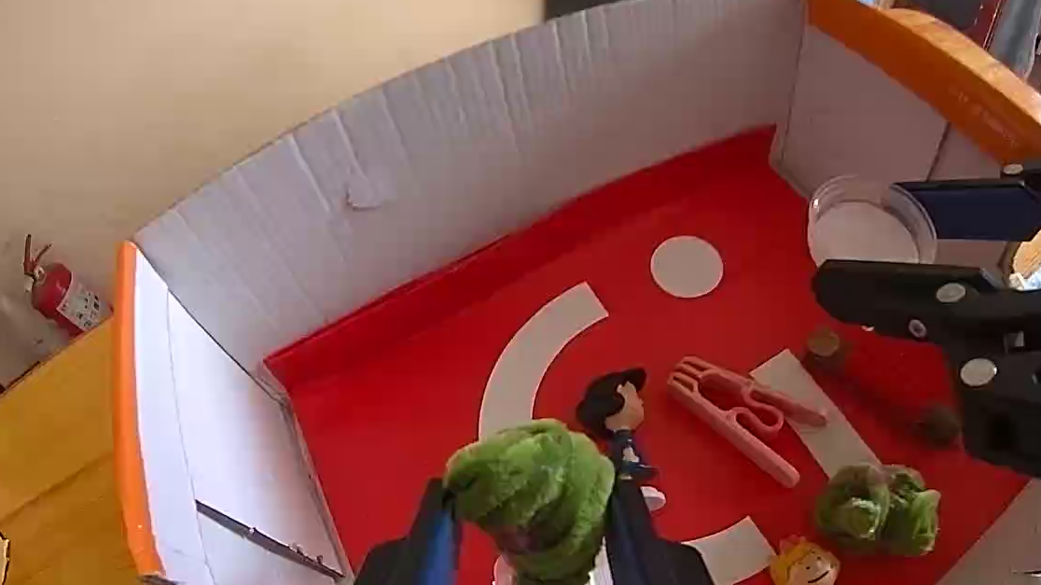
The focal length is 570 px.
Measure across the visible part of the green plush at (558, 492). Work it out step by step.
Actual size ≈ 2.7 cm
Edge pixels: (494, 540), (606, 457)
Apparent size = √((606 − 494)² + (540 − 457)²) = 139 px
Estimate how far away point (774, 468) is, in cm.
18.3
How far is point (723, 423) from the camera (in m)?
0.193
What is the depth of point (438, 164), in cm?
19.0
